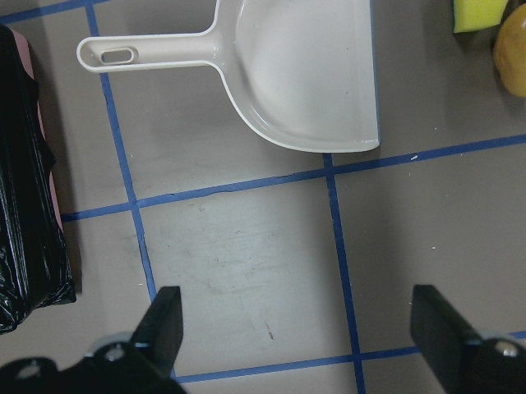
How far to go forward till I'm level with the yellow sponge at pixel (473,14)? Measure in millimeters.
280mm
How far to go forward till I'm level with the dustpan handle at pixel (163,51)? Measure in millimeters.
230mm
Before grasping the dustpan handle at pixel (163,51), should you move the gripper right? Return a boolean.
false
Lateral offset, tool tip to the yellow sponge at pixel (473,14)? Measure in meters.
0.192m to the right
